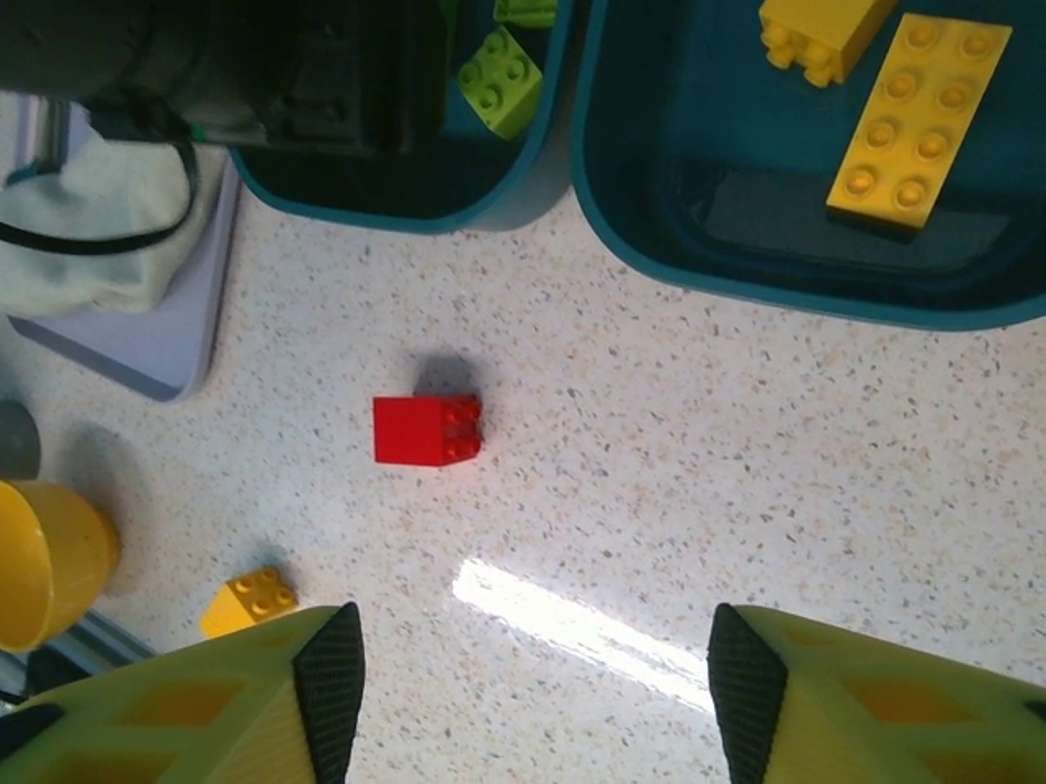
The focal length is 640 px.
Cutting a strip off one side of this photo to lose the yellow-orange lego at (942,61) but keep the red lego at (419,432), which side should I cut, left or right?
A. right
B. left
-> A. right
To push the red lego at (419,432) closer to the yellow brick at (255,596), which way in the camera image should the gripper shove it, right or left?
A. right
B. left
-> B. left
Sorting the yellow-orange lego at (942,61) and the yellow brick at (255,596) by pixel x in ascending order, which comes first, the yellow brick at (255,596) or the yellow-orange lego at (942,61)?
A. the yellow-orange lego
B. the yellow brick
-> B. the yellow brick
If the camera may only move in a straight line, which of the yellow-orange lego at (942,61) or the yellow brick at (255,596) is the shorter trip to bump?
A. the yellow-orange lego
B. the yellow brick
-> A. the yellow-orange lego
